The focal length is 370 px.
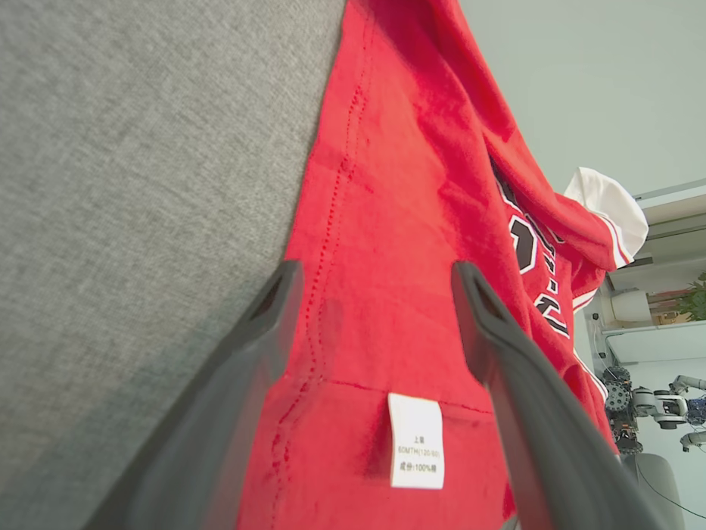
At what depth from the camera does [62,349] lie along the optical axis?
0.073m

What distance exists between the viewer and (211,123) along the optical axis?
0.097 meters

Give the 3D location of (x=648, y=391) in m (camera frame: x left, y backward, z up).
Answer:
(-1.953, -2.357, -0.835)

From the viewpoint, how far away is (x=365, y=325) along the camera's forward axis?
13.0 centimetres

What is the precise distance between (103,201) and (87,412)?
0.044m

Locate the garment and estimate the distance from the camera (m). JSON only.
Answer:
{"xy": [402, 219], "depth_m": 0.149}

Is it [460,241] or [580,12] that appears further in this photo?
[580,12]

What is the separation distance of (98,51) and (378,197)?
0.302 ft

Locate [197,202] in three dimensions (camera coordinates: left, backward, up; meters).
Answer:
(0.039, -0.093, 0.016)

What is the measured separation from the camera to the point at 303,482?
0.357 ft

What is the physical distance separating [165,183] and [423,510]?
0.495 ft

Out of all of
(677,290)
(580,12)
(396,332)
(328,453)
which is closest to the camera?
(328,453)

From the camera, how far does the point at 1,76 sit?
0.218ft

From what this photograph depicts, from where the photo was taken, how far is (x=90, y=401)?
3.02 inches

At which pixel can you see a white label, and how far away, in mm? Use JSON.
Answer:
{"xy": [415, 441], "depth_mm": 132}

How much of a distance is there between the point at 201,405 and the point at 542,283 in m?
0.236

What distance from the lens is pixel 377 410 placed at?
0.432 feet

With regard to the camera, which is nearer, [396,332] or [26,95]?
[26,95]

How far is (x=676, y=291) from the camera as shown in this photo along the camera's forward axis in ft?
10.900
